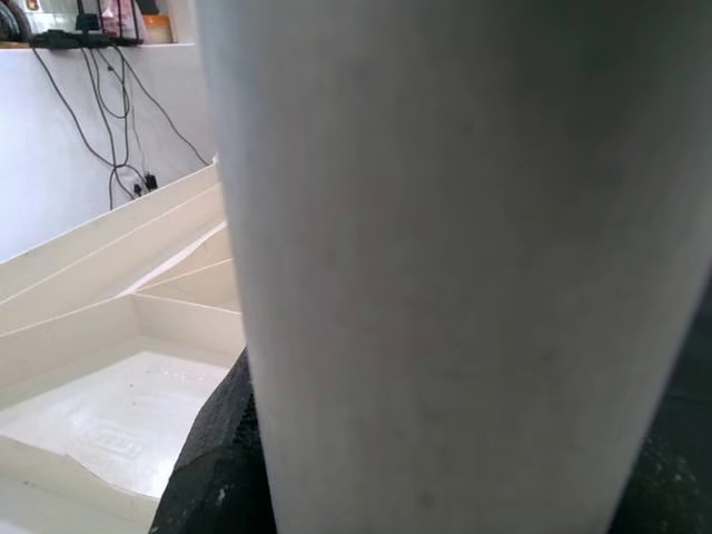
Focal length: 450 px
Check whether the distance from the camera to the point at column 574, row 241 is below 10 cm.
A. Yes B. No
A. Yes
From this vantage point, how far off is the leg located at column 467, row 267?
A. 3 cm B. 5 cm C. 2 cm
B. 5 cm
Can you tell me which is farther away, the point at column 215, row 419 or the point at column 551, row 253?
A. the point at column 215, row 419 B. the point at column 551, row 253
A. the point at column 215, row 419
